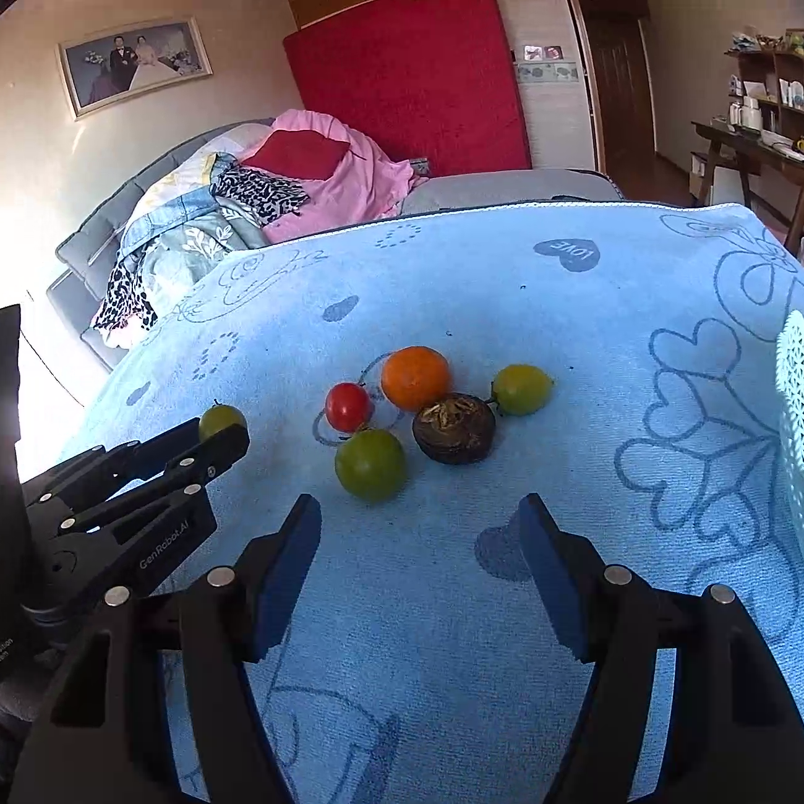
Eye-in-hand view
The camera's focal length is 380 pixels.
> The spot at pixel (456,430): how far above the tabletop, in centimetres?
about 1.8 centimeters
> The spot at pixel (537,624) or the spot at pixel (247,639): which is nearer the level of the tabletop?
the spot at pixel (537,624)
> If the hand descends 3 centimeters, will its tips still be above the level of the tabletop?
yep
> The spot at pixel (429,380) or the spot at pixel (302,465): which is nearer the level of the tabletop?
the spot at pixel (302,465)
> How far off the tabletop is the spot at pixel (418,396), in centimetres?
about 1.6 centimeters
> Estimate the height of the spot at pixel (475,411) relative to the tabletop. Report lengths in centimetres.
about 1.9 centimeters
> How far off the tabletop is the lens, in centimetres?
about 15.9 centimeters
